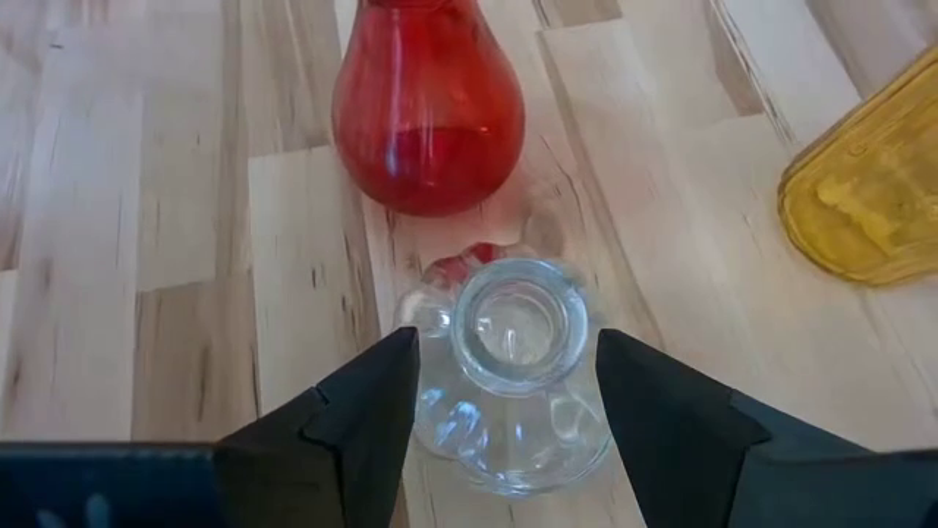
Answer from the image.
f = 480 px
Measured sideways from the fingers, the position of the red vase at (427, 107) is 2.3 cm left.
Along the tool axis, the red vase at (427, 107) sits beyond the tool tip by 4.6 cm.
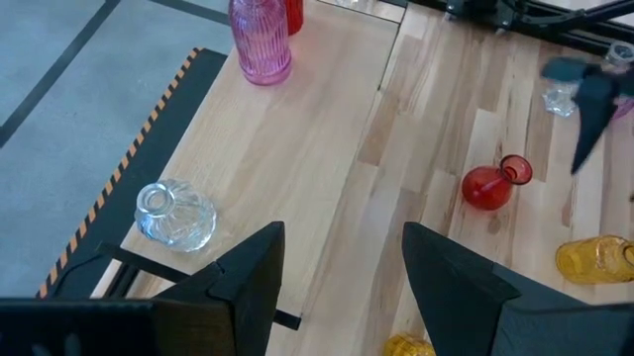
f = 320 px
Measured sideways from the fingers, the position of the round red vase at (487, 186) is 22.9 cm right.
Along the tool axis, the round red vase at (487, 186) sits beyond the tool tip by 32.9 cm.
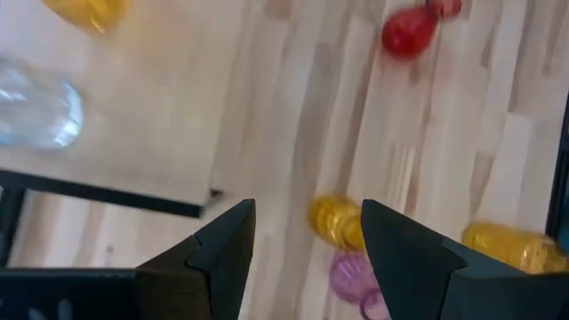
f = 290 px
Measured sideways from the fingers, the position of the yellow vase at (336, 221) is 4.4 cm right.
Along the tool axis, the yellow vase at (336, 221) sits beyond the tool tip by 17.5 cm.
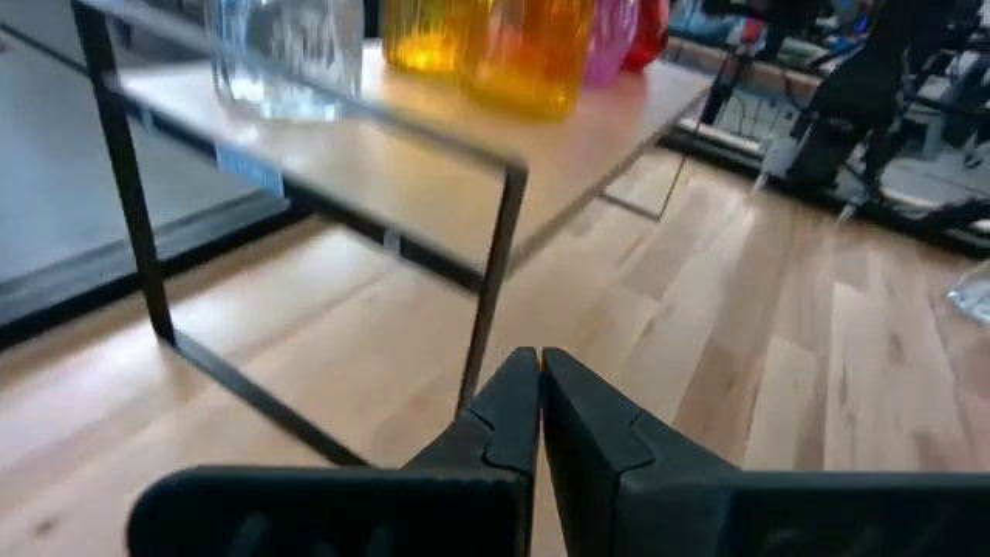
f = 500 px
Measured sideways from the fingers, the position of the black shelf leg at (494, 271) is 1.1 cm left.
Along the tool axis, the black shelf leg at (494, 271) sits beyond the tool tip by 4.4 cm.
